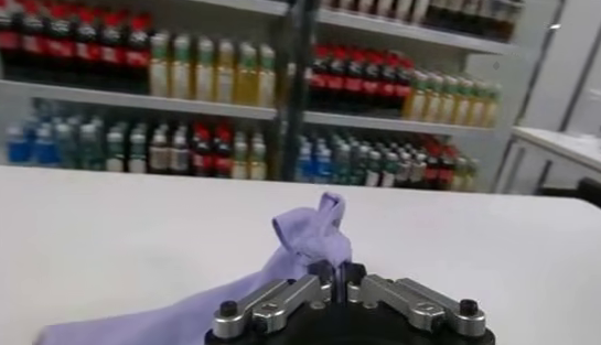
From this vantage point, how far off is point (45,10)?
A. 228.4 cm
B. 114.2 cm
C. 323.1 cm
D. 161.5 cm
B. 114.2 cm
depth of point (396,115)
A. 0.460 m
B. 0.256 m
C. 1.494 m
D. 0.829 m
C. 1.494 m
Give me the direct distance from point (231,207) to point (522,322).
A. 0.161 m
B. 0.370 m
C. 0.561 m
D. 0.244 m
B. 0.370 m
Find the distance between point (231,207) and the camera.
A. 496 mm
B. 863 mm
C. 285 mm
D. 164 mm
A. 496 mm
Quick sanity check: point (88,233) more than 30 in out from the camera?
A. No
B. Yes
A. No
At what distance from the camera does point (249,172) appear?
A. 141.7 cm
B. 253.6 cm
A. 141.7 cm
